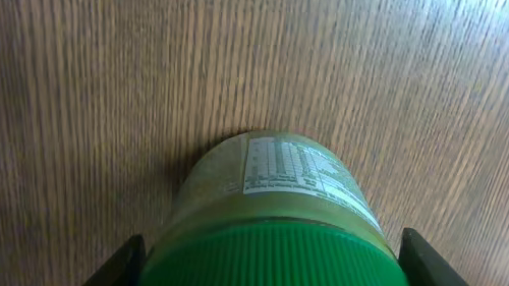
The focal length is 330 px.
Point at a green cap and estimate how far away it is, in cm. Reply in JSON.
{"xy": [271, 266], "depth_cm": 5.8}
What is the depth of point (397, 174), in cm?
13.8
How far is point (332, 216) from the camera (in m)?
0.074
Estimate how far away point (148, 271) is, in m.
0.068
